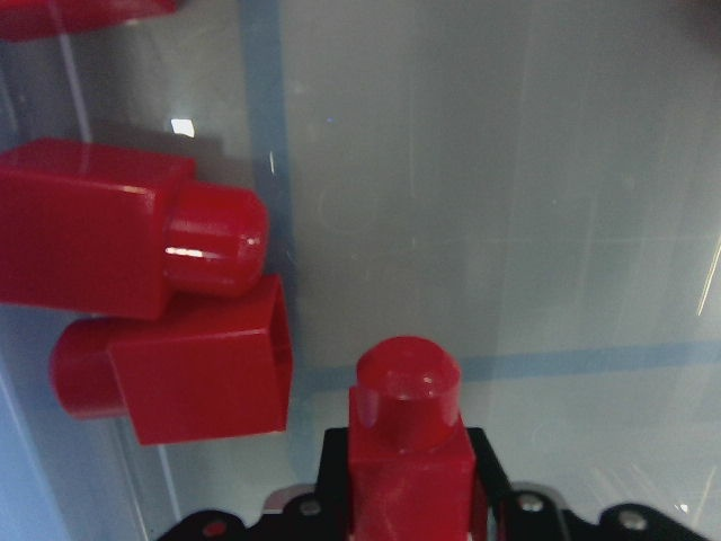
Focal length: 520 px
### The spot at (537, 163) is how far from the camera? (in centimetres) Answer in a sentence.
The range from the camera to the spot at (537, 163) is 15 centimetres.

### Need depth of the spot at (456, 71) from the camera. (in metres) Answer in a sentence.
The distance between the lens and the spot at (456, 71) is 0.13 metres.

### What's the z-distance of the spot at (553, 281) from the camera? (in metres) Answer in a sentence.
The spot at (553, 281) appears at a camera distance of 0.16 metres.

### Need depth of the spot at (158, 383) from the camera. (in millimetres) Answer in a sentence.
The spot at (158, 383) has a depth from the camera of 120 millimetres.

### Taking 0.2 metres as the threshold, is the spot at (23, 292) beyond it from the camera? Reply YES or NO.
NO.

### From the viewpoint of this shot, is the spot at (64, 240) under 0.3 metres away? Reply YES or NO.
YES.

